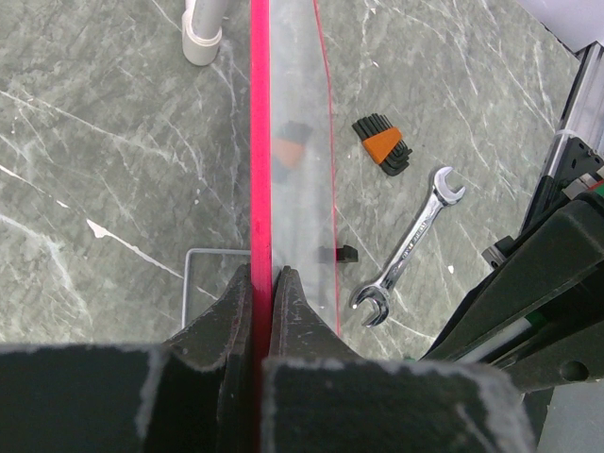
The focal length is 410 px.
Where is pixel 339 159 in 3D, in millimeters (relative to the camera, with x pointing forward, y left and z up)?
(460, -41, 75)

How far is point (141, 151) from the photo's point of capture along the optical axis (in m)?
0.38

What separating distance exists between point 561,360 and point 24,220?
0.39 m

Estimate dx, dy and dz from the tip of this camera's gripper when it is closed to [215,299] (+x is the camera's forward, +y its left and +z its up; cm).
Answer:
(23.7, 7.1, -5.1)

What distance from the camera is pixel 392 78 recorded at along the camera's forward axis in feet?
1.66

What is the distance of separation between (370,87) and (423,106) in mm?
76

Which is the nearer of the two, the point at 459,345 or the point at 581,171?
the point at 459,345

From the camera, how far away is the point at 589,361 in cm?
15.4

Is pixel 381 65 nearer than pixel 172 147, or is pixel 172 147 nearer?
pixel 172 147

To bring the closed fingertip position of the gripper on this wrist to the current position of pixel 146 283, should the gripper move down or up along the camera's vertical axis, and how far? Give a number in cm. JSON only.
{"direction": "down", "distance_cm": 3.3}

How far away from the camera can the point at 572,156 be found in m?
0.59

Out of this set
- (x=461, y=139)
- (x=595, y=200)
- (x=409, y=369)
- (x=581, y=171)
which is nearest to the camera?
(x=409, y=369)

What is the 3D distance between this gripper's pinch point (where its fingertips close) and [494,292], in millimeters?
98

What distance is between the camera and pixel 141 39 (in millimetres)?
400

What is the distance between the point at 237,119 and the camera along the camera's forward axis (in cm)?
42.3

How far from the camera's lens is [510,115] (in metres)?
0.57

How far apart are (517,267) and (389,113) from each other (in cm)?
36.3

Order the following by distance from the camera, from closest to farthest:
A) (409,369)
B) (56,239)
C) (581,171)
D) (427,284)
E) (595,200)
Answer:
(409,369) < (595,200) < (56,239) < (427,284) < (581,171)

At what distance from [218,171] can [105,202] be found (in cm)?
11.0

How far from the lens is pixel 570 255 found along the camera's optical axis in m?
0.15

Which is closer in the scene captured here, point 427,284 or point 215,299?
point 215,299

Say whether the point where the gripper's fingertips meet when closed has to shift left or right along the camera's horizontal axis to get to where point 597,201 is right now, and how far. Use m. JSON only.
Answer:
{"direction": "right", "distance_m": 0.116}

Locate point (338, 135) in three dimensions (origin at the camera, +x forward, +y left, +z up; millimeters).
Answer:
(465, -41, 103)

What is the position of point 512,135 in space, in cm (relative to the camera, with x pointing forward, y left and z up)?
(56.8, -29.0, 12.5)

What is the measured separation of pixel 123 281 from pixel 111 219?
0.188 feet

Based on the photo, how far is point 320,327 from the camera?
90 millimetres

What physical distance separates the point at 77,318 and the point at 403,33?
1.621ft
